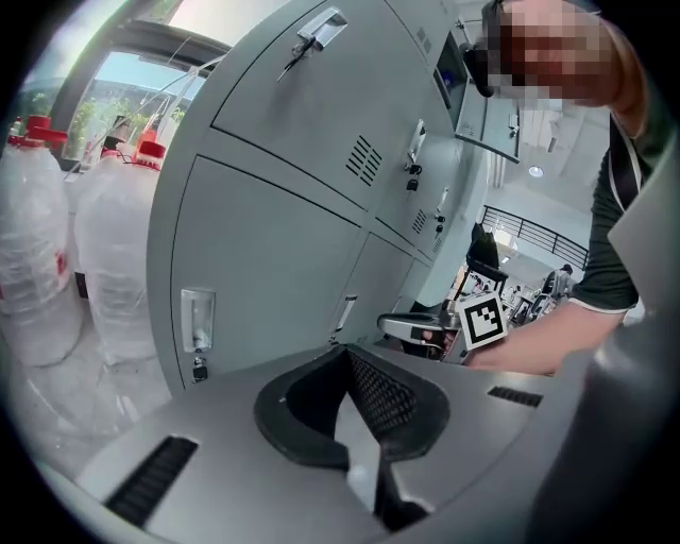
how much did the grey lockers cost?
i can't tell what the lockers cost from a photo.

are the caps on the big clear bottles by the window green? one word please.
no

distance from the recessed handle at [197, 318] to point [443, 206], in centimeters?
About 76.4 cm.

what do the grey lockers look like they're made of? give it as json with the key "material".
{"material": "metal"}

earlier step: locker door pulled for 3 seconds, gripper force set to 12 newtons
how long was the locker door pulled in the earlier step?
it was pulled for 3 seconds.

